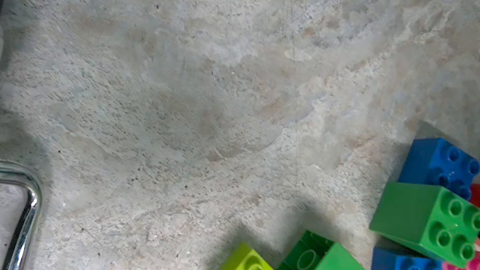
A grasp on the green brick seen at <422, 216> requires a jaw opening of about 3.4 cm.
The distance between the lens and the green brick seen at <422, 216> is 16.6 cm.
